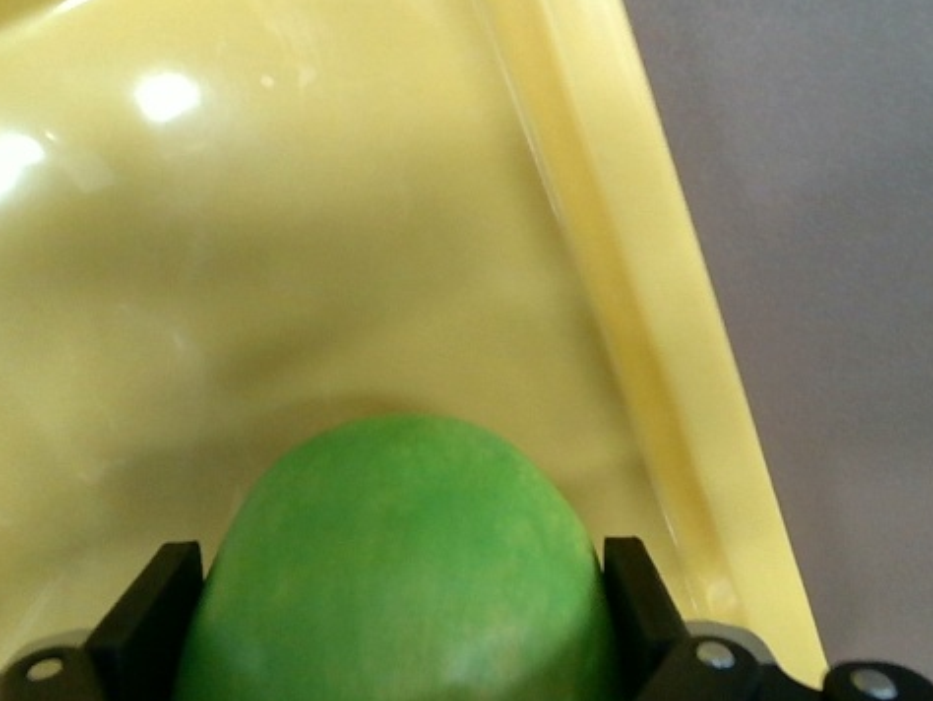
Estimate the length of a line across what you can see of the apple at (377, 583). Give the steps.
Actual size: about 6.7 cm
Edge pixels: (205, 583), (601, 583)
Size in the image = 601 - 205 = 396 px
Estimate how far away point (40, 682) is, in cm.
10.3
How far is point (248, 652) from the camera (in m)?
0.112
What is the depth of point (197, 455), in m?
0.199
